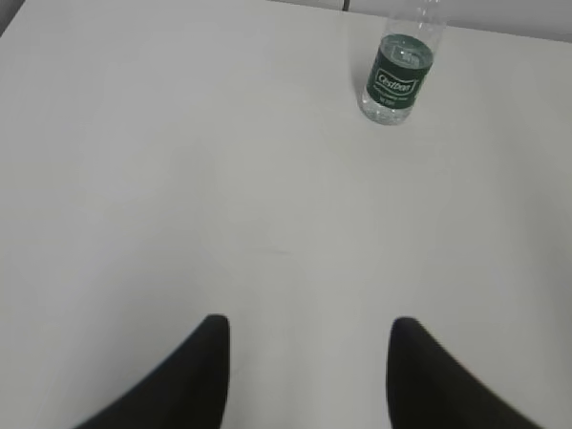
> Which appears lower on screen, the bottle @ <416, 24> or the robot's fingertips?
the robot's fingertips
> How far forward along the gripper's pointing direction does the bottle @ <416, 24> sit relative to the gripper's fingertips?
~391 millimeters
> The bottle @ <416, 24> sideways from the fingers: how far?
102 millimeters right
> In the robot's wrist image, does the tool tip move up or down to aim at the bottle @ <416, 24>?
up
